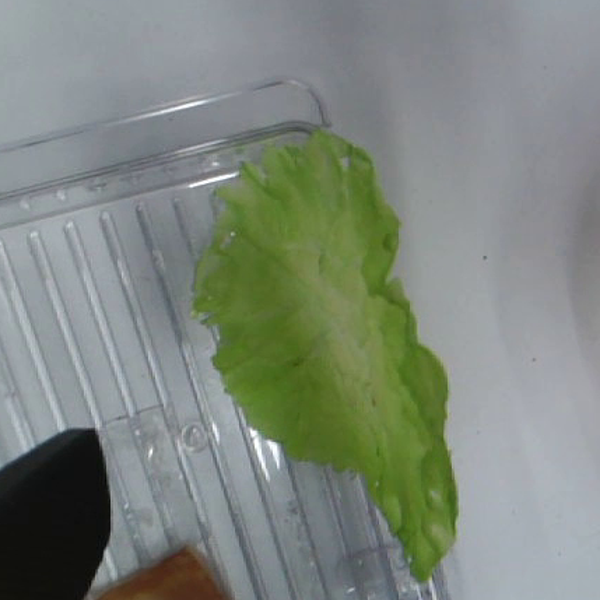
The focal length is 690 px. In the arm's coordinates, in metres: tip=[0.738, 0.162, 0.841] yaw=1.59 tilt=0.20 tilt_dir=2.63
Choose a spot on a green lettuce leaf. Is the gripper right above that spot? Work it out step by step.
Green lettuce leaf: pixel (326, 368)
Going straight down, the gripper lands at: (352, 354)
Offset right in the image ≈ -0.007 m
Offset up in the image ≈ -0.008 m
Image right, in the arm's axes = (cos(yaw), sin(yaw)) = (cos(1.59), sin(1.59)) = (-0.019, 1.000)
Image up, in the arm's axes = (-sin(yaw), cos(yaw)) = (-1.000, -0.019)
Move = offset right × image right + offset up × image up = -0.007 × (-0.019, 1.000) + (-0.008) × (-1.000, -0.019) = (0.008, -0.007) m
Target = tip + move = (0.738, 0.162) + (0.008, -0.007) = (0.746, 0.155) m
Distance to move = √(0.008² + (-0.007)²) = 0.011 m
Lined up (within 0.02 m)? 0.011 < 0.02, so yes
